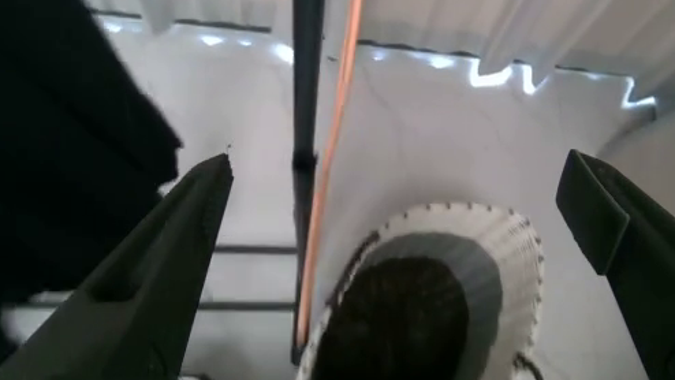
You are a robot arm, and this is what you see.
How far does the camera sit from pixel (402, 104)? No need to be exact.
1345 mm.
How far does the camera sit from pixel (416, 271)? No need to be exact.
1072 mm.
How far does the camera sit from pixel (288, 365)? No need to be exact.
1080 mm.
